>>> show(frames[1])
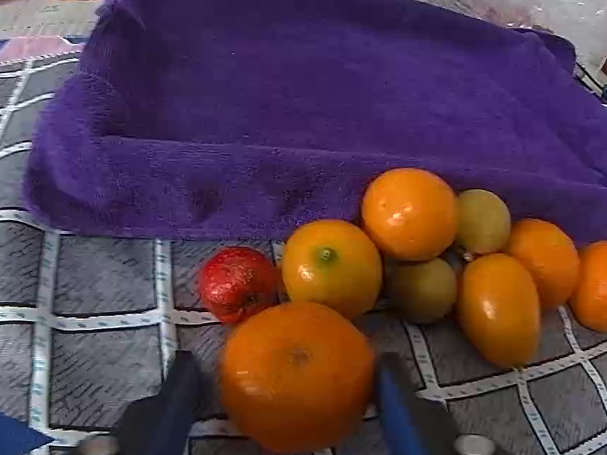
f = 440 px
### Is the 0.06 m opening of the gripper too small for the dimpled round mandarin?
nope

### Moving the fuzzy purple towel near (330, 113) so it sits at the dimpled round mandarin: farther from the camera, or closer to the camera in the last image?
closer

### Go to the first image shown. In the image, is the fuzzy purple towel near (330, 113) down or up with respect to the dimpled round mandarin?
up

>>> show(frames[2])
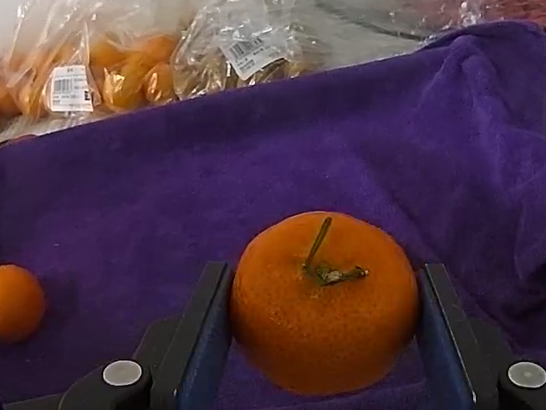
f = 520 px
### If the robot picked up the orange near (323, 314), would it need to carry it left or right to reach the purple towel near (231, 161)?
left

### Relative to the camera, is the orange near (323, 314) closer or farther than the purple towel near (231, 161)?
closer

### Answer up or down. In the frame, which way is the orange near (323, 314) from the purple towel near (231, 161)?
down

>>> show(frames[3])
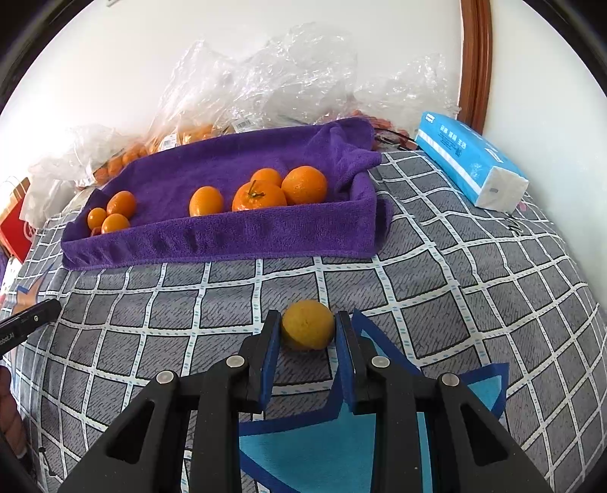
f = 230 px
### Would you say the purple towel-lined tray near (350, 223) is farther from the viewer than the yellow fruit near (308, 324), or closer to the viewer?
farther

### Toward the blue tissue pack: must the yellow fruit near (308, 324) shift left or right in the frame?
right

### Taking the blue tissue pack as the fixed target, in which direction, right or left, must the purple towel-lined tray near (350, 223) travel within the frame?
right

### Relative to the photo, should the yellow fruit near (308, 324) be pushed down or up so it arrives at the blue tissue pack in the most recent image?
up

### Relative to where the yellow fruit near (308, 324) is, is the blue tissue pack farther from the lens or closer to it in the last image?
farther

